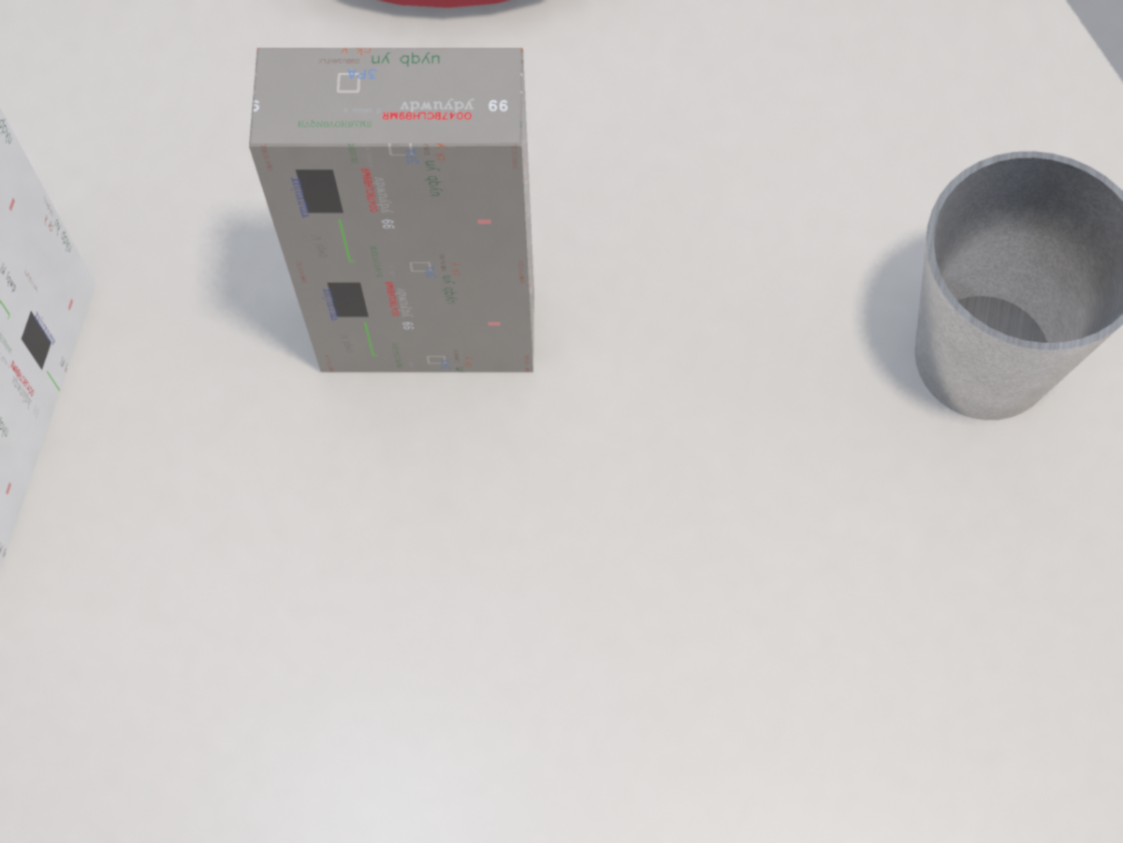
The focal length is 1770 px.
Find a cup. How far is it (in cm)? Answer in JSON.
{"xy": [1018, 280], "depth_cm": 77.2}
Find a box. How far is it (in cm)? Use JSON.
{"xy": [401, 202], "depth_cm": 64.1}
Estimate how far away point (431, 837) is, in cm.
70.1
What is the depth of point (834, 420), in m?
0.769
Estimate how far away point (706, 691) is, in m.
0.723
